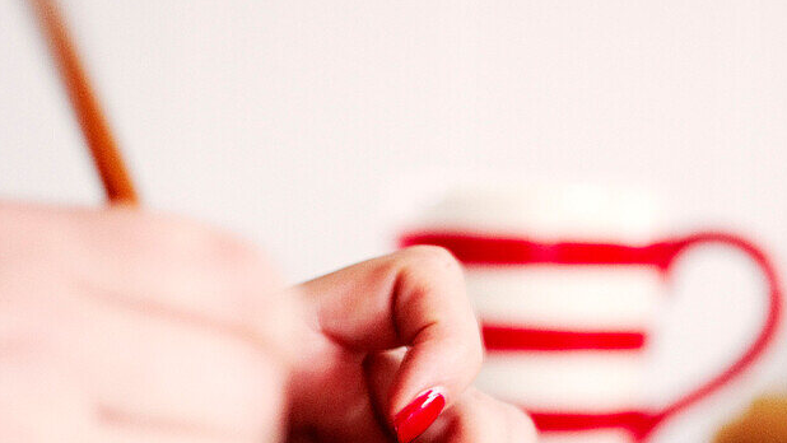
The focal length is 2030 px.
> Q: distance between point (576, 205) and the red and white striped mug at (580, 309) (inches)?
1.3
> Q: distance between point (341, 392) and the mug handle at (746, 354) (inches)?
9.3
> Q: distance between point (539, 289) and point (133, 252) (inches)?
10.8
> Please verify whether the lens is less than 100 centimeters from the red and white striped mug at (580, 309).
Yes.
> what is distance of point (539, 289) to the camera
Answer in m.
0.622
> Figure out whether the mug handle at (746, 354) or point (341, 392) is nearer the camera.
point (341, 392)
